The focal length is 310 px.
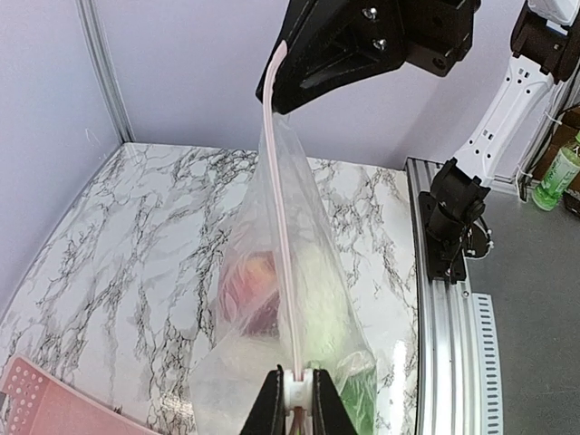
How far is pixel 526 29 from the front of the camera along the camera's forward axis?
0.273 m

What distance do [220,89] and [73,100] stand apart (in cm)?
34.3

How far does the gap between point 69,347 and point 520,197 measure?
0.947m

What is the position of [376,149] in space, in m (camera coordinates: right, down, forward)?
(0.182, -0.168, 0.659)

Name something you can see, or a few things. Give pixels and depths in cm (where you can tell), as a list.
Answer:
- zipper (283,227)
- green bottle (557,177): 49.4 cm
- metal rail (444,335): 38.9 cm

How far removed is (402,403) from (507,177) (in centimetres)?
58.6

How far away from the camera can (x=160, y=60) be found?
1.850 feet

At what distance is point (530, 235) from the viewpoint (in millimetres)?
512

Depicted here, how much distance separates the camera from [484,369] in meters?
0.349

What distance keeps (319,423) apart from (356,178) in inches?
22.63

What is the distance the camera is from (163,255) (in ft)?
1.572

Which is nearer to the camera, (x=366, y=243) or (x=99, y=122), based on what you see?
(x=366, y=243)

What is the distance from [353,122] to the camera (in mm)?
619

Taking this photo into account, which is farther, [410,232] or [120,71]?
[120,71]

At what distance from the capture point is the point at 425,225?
0.508 meters

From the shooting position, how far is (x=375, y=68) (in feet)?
0.467

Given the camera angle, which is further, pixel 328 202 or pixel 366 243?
pixel 328 202

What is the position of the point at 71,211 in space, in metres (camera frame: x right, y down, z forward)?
(-0.488, -0.026, 0.542)
